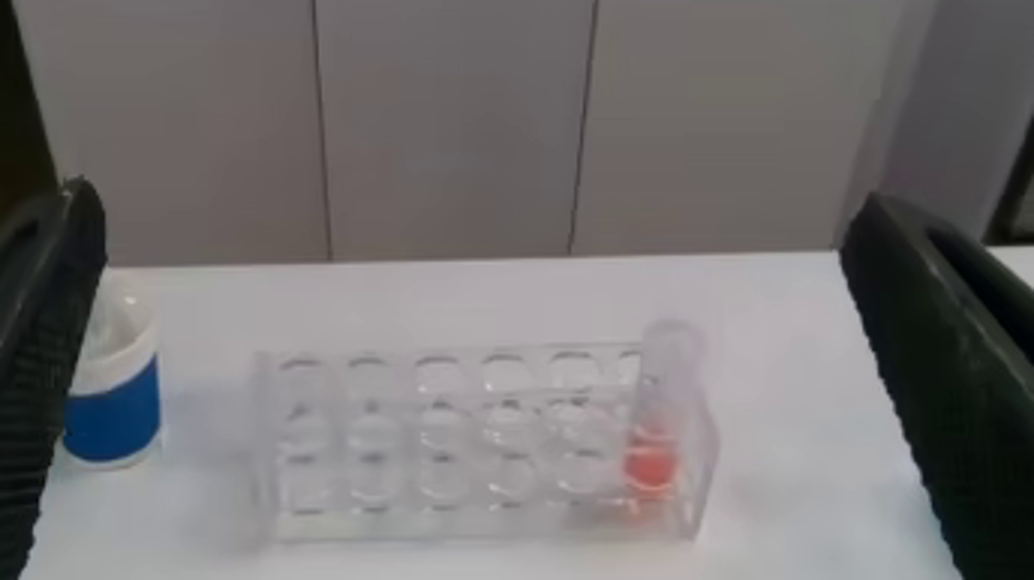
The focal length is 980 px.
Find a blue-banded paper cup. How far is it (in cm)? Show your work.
Location: (115, 377)
Opposite edges: (108, 468), (126, 280)
Size in the image = sqrt((126 - 108)^2 + (468 - 280)^2) = 189 px
Real size ≈ 10.7 cm
Distance from the camera = focal length * real size / size in the image = 980 * 10.7 / 189 = 55.5 cm
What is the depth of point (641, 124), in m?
1.358
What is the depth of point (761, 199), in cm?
133.5
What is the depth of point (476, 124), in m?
1.440
